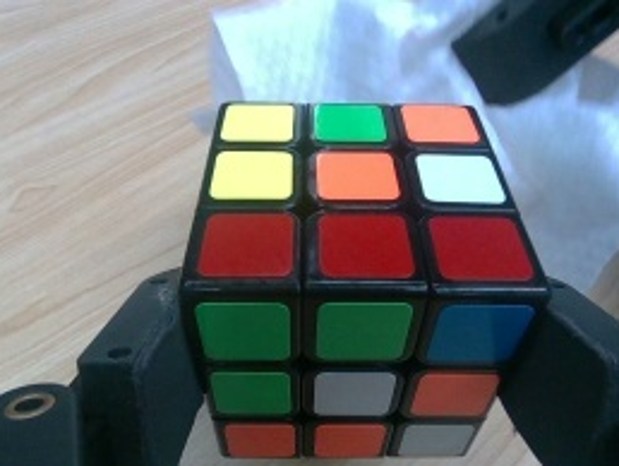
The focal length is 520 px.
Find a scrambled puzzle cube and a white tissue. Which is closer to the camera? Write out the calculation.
Scrambled puzzle cube: at (363, 289), depth ≈ 7.3 cm
White tissue: at (301, 51), depth ≈ 12.8 cm
Depths: 7.3 < 12.8
Answer: scrambled puzzle cube
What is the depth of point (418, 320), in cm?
7.6
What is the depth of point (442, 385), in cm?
8.7
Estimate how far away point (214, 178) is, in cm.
8.6
